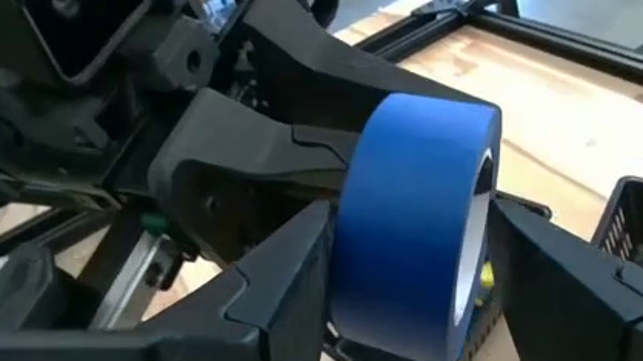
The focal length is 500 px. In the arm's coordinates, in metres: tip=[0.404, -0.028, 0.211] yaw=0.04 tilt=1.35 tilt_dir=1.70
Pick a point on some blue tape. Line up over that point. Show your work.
Blue tape: at (414, 229)
Going straight down, the gripper lands at: (423, 228)
Gap right in the picture ≈ 0.001 m
Gap up in the picture ≈ -0.011 m
Picture right, in the arm's axes = (cos(yaw), sin(yaw)) = (cos(0.04), sin(0.04)) = (0.999, 0.040)
Picture up, in the arm's axes = (-sin(yaw), cos(yaw)) = (-0.040, 0.999)
Move = gap right · picture right + gap up · picture up = 0.001 · (0.999, 0.040) + (-0.011) · (-0.040, 0.999) = (0.001, -0.011) m
Goal = tip + move = (0.404, -0.028) + (0.001, -0.011) = (0.405, -0.039) m
Length of the move = √(0.001² + (-0.011)²) = 0.011 m
Already lined up (within 0.02 m)? 0.011 < 0.02, so yes
